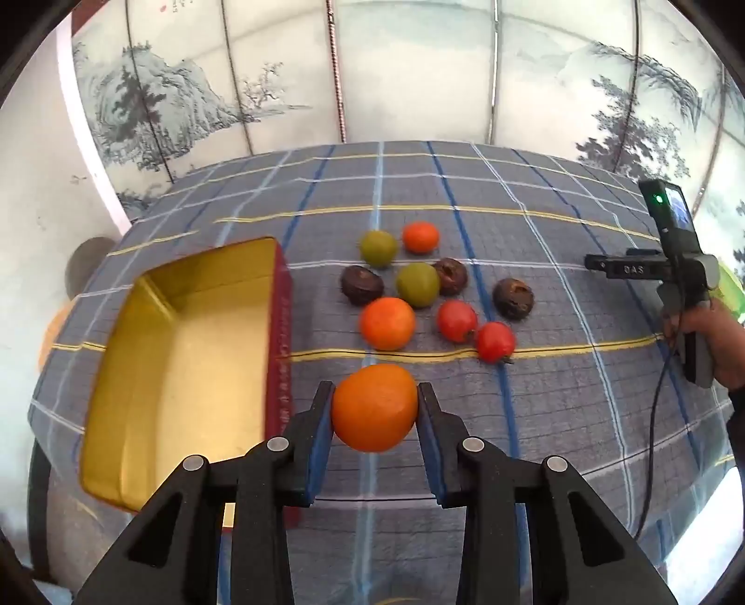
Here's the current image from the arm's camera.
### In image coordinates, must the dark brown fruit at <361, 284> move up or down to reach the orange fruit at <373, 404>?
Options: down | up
down

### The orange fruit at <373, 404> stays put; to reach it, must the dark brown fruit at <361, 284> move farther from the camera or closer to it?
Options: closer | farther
closer

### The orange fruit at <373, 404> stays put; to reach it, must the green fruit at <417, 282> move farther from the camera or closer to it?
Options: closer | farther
closer

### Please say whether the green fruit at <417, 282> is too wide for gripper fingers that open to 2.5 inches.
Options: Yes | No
No

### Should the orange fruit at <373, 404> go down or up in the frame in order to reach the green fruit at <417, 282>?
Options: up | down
up

